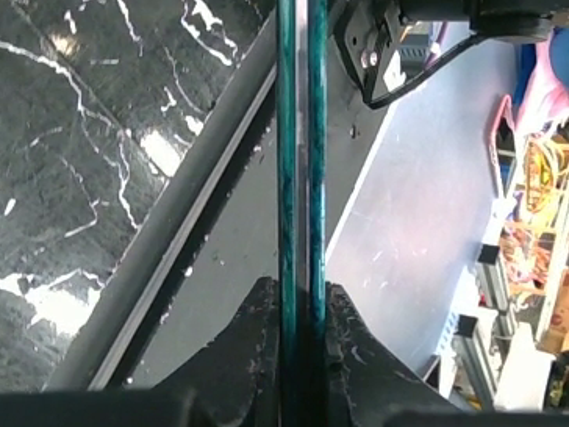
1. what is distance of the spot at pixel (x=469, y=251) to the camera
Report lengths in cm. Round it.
About 79 centimeters.
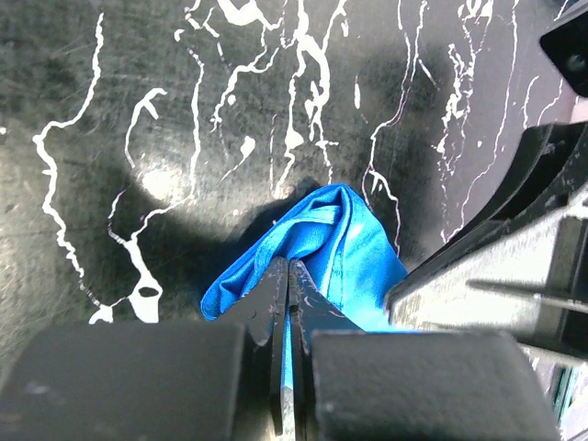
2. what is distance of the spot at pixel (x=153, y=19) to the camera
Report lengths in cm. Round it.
About 11 centimeters.
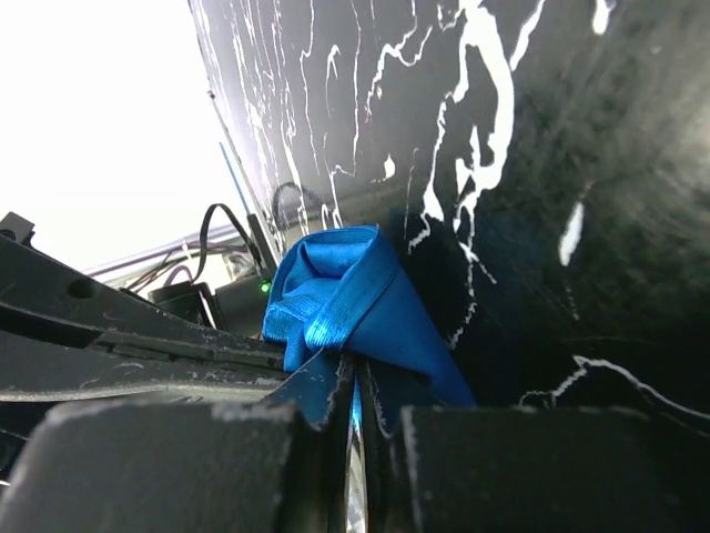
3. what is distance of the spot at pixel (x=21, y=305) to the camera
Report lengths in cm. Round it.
About 13 centimeters.
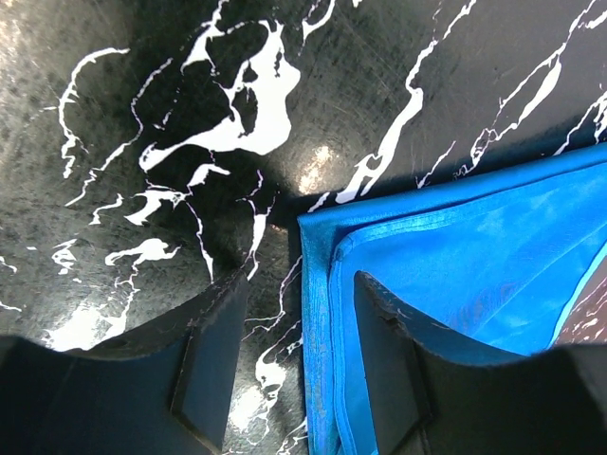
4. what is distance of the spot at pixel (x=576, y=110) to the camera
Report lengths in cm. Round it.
About 18 centimeters.
